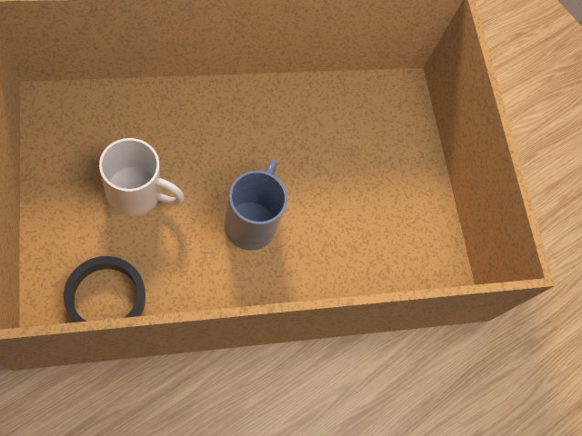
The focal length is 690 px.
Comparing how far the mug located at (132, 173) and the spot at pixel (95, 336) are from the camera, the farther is the mug located at (132, 173).
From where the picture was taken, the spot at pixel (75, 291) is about 83.4 cm away.
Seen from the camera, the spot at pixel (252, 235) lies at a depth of 83.9 cm.
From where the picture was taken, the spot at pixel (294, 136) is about 96.2 cm away.
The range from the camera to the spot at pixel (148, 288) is 85.1 cm.
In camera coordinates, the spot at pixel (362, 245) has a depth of 91.7 cm.
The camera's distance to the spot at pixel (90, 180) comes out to 89.1 cm.
